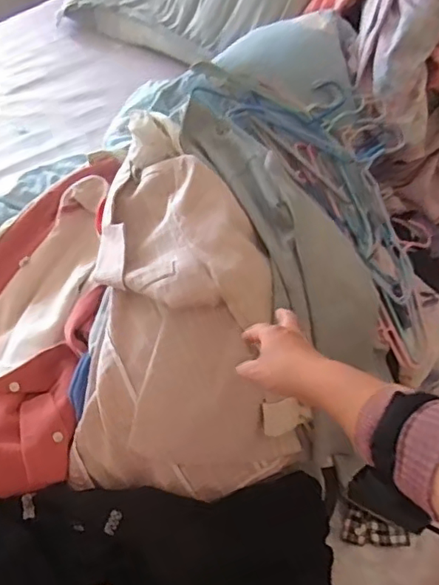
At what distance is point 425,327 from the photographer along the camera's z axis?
1.027 meters

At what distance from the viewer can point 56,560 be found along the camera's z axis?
743 millimetres

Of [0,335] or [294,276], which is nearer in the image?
[294,276]

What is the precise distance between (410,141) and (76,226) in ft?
2.158

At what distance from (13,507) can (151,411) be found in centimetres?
23.7

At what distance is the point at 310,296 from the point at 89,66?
41.37 inches

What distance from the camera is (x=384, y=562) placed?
0.859 metres

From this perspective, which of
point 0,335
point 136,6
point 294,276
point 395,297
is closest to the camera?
point 294,276

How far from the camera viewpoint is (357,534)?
876mm

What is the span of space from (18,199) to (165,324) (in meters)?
0.413

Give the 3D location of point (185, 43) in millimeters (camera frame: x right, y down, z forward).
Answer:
(-94, -592, 1497)

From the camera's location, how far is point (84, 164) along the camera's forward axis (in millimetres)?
1007

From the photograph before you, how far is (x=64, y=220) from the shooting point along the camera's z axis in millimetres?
982

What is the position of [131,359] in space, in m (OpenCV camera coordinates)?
(-0.122, 0.094, 0.764)

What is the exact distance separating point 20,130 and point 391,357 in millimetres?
994

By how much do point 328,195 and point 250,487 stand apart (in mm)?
516

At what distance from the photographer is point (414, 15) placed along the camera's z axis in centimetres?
105.6

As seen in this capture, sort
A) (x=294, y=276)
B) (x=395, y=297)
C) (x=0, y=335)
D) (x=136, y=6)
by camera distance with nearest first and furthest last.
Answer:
(x=294, y=276), (x=0, y=335), (x=395, y=297), (x=136, y=6)

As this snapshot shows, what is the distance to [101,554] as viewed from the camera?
776 mm

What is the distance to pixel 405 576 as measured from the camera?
846 mm

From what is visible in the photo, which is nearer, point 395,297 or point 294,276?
point 294,276

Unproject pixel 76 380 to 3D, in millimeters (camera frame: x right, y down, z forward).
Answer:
(-204, 127, 788)
